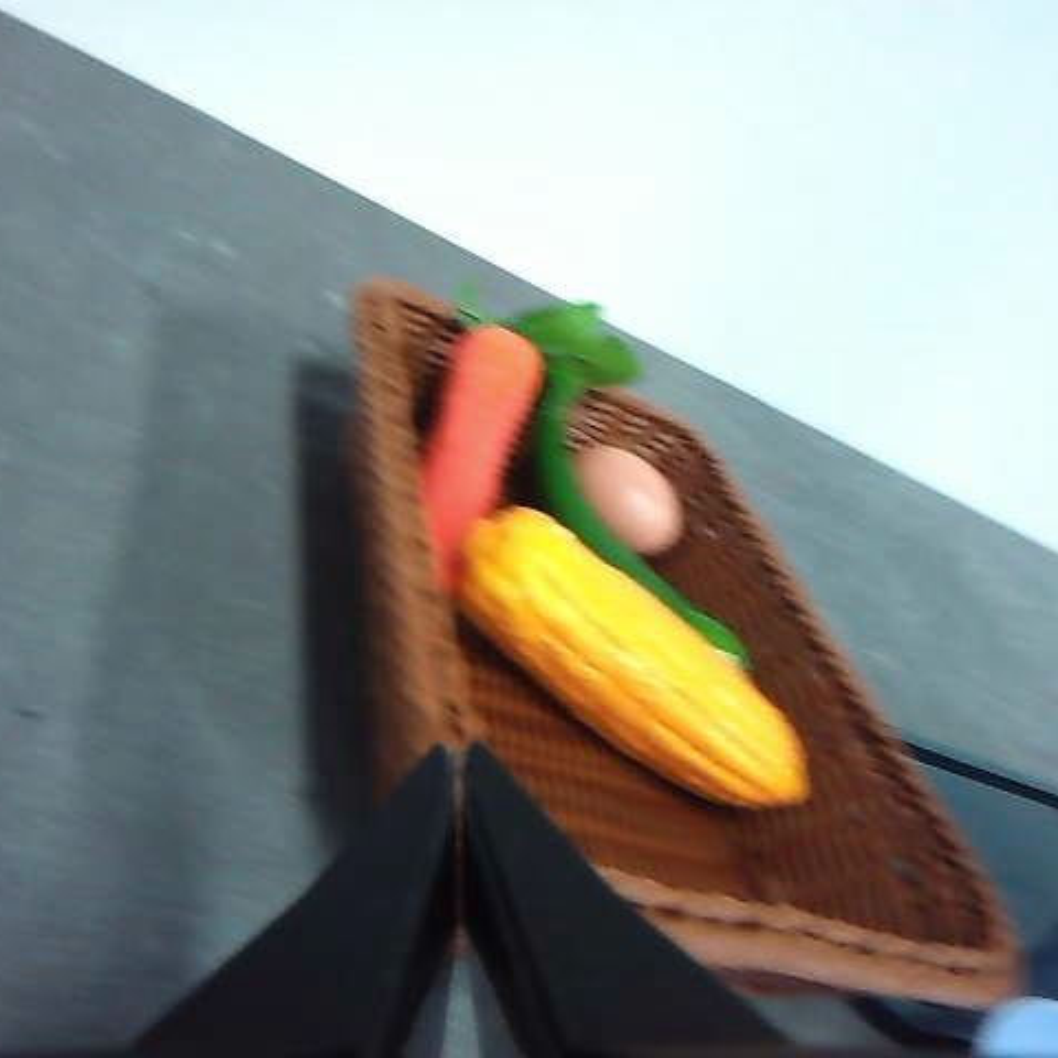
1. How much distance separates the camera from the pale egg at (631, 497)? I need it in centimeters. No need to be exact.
approx. 44 centimeters
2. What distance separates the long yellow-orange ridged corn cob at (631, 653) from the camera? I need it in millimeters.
approx. 314 millimeters
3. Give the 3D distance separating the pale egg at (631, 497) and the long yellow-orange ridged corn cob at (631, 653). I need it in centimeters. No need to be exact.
approx. 13 centimeters
